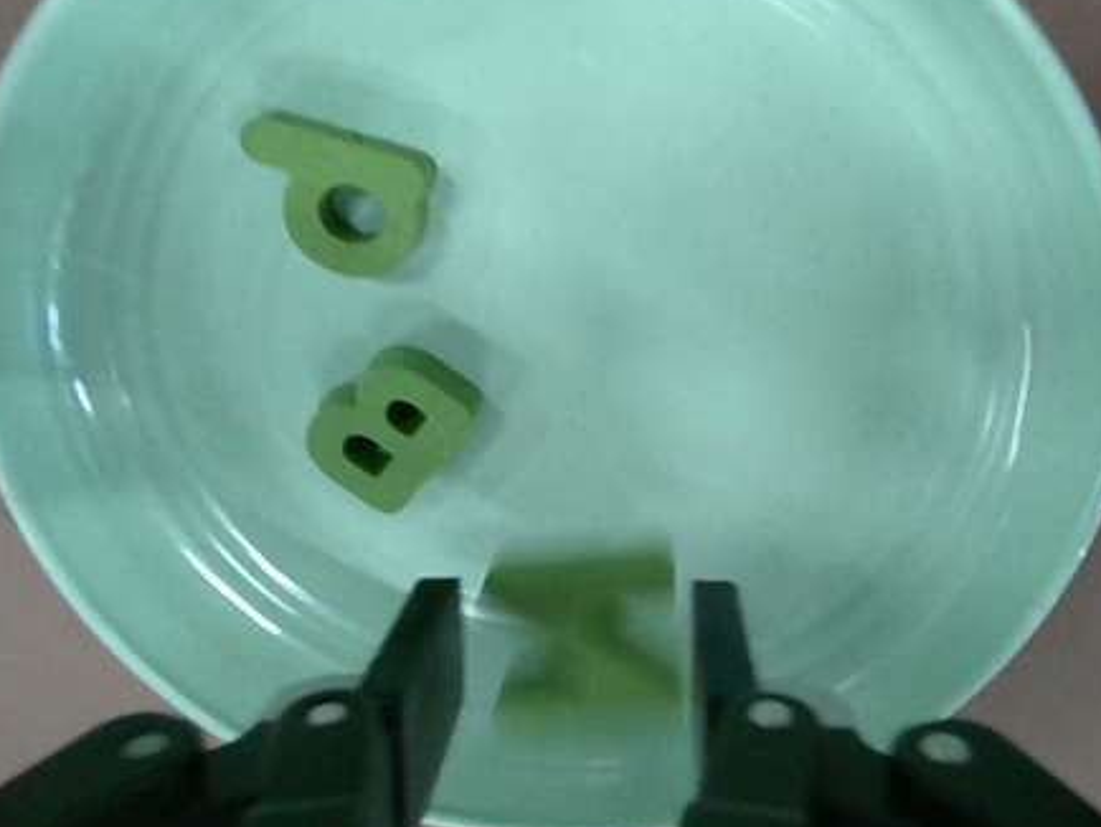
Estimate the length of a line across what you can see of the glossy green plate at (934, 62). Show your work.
Real size ≈ 19.2 cm
Edges: (11, 514), (1071, 83)
Size in pixels = √((1071 − 11)² + (514 − 83)²) = 1144 px
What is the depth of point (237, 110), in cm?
17.0
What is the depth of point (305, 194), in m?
0.17
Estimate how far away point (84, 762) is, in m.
0.11
